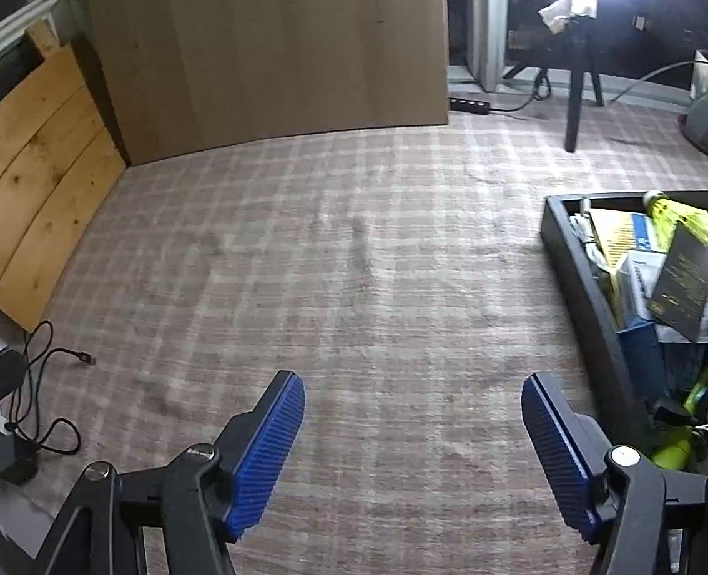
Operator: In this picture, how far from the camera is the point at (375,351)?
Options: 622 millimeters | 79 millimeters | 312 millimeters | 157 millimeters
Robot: 312 millimeters
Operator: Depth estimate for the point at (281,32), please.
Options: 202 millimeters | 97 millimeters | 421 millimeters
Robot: 421 millimeters
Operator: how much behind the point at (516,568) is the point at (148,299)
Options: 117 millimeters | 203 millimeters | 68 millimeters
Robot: 203 millimeters
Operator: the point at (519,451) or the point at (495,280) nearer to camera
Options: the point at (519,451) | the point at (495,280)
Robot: the point at (519,451)
